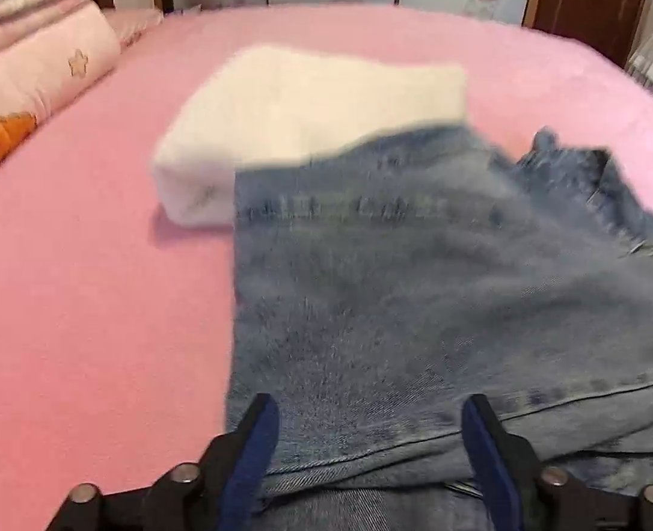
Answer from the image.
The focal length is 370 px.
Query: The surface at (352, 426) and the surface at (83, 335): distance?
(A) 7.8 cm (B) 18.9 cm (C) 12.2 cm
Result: B
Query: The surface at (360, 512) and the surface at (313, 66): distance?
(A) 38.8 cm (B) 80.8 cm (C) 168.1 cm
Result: A
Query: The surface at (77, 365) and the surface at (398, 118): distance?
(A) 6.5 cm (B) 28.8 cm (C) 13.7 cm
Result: B
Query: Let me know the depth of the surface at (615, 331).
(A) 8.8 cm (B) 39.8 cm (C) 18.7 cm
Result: C
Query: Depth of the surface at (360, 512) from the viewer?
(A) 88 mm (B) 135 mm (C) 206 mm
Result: B
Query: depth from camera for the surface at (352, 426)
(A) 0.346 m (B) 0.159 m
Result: B
